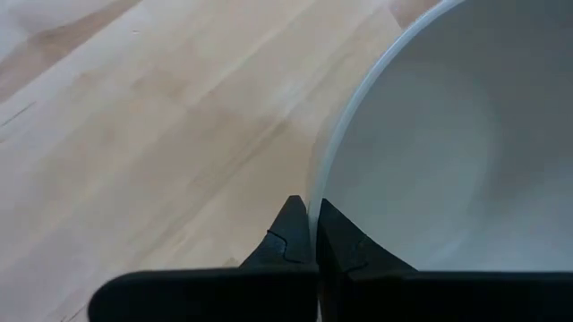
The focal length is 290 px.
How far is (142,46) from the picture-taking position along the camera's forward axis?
239 millimetres

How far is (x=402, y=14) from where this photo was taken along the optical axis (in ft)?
1.050

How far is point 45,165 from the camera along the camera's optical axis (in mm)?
223

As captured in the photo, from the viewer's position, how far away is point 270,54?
275 millimetres

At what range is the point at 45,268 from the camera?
0.749 ft

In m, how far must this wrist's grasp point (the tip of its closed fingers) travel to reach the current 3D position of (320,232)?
0.026

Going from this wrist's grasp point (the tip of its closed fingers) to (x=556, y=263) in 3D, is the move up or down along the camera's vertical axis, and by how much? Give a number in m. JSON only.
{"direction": "down", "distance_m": 0.034}

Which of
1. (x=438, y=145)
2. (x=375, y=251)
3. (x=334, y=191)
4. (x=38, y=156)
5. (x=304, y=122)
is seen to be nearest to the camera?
(x=375, y=251)

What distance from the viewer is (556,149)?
152mm

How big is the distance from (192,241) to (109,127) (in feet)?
0.395

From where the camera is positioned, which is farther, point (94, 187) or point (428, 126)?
point (94, 187)

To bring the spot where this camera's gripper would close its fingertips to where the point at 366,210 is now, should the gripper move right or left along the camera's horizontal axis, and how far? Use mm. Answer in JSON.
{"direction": "right", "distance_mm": 28}

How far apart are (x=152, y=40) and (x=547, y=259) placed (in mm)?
310

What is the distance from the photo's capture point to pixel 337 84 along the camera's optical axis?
0.300 meters

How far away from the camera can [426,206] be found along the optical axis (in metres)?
0.161

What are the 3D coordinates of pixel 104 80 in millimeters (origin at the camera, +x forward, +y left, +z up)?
(232, 148, 67)

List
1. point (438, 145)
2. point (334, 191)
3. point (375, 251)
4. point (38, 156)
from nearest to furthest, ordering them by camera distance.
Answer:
point (375, 251) → point (334, 191) → point (438, 145) → point (38, 156)

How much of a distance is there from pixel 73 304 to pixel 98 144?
13.4 centimetres

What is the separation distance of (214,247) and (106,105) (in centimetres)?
15.3

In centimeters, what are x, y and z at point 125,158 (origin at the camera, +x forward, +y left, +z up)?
(24.1, 13.6, 0.4)

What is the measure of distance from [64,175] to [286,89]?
202 mm

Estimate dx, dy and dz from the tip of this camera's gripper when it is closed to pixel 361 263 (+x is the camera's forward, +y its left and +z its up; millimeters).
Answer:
(-48, -5, -2)

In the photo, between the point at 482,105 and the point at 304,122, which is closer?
the point at 482,105

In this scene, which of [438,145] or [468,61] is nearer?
[468,61]

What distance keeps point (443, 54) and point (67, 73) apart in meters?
0.260

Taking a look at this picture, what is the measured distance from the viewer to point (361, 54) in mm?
307

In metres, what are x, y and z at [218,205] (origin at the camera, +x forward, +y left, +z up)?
(0.270, 0.064, -0.039)
